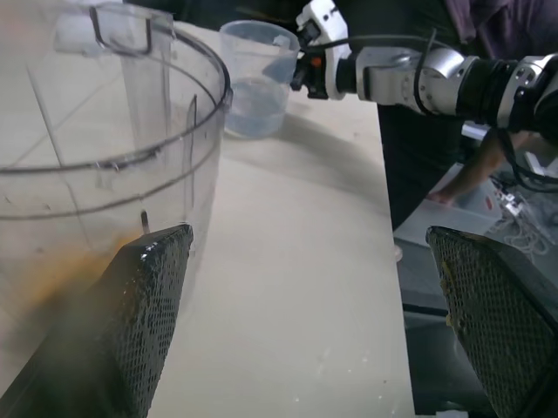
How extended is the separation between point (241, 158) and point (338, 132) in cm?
15.8

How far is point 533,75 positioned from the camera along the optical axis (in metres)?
0.289

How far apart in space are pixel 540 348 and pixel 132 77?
209mm

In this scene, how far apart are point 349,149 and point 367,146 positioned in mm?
33

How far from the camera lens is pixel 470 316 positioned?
79mm

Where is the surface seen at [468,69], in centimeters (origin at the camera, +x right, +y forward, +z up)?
(18.3, 32.7, 13.6)

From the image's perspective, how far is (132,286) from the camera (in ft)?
0.204

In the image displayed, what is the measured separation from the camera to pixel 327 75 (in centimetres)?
40.6

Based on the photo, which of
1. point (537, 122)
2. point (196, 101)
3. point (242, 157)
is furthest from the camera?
point (242, 157)

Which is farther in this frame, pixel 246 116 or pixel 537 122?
pixel 246 116

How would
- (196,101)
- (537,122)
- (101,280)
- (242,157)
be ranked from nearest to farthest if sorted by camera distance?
1. (101,280)
2. (196,101)
3. (537,122)
4. (242,157)

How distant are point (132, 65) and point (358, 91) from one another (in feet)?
0.943

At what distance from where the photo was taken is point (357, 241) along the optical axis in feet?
1.111

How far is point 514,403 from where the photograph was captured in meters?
0.064

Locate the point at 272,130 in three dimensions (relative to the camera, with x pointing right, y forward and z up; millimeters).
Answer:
(-7, 435, 102)

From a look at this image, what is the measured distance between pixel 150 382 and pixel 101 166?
2.25 inches

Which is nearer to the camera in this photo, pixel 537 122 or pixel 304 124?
pixel 537 122

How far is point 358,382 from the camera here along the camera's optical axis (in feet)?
0.793

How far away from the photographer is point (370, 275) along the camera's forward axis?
1.025 feet

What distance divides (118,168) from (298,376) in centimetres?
19.9

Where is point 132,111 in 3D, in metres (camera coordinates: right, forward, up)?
(-0.086, 0.204, 0.059)

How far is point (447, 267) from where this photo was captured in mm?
89

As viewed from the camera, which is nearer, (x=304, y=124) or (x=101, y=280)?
(x=101, y=280)
